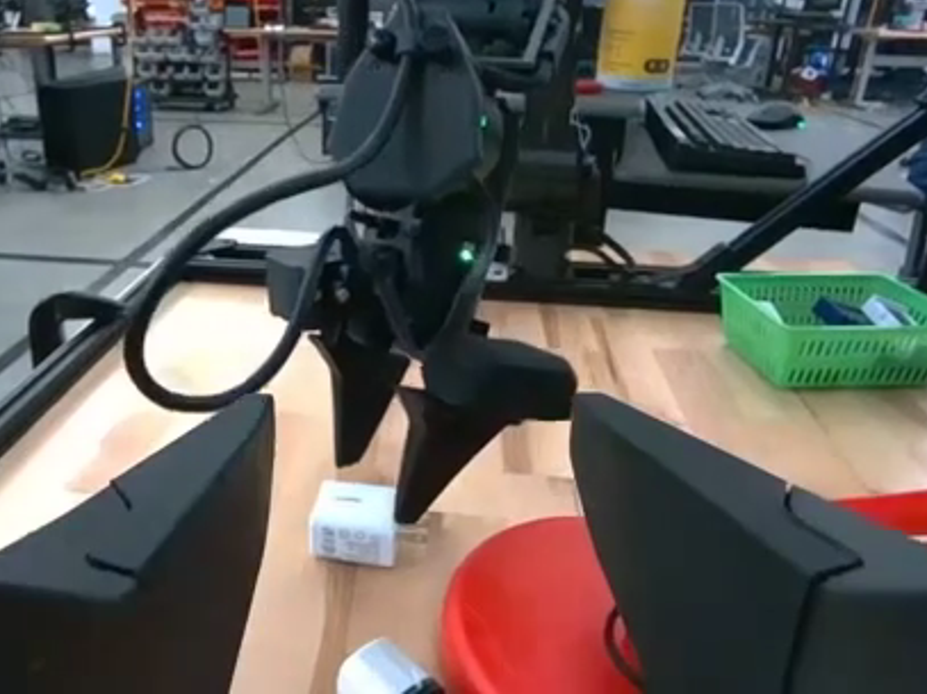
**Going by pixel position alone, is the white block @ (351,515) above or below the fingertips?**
below

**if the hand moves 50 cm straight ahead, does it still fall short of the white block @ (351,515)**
nope

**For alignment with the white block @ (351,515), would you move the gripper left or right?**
left

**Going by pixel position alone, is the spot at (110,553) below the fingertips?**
yep

